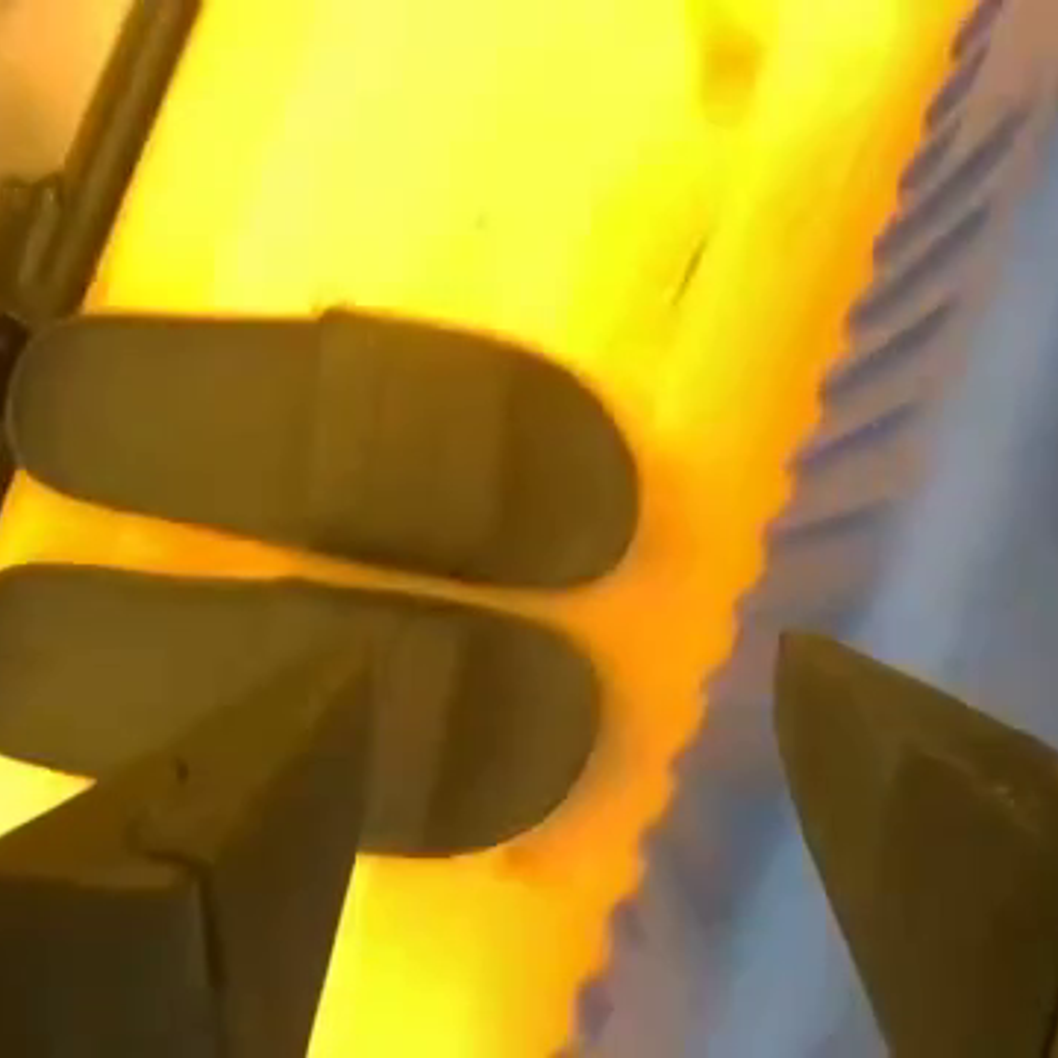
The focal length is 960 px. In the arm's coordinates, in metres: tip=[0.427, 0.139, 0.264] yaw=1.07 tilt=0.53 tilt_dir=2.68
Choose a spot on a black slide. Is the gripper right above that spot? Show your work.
Black slide: pixel (368, 439)
Where the gripper would land: (539, 687)
Error right in the picture ≈ -0.063 m
Error up in the picture ≈ 0.092 m
Picture right, in the arm's axes = (cos(yaw), sin(yaw)) = (cos(1.07), sin(1.07)) = (0.480, 0.877)
Picture up, in the arm's axes = (-sin(yaw), cos(yaw)) = (-0.877, 0.480)
Move = error right · picture right + error up · picture up = -0.063 · (0.480, 0.877) + 0.092 · (-0.877, 0.480) = (-0.111, -0.011) m
Target = tip + move = (0.427, 0.139) + (-0.111, -0.011) = (0.316, 0.128) m
Distance to move = √((-0.111)² + (-0.011)²) = 0.112 m
Lined up (within 0.02 m)? 0.112 ≥ 0.02, so no
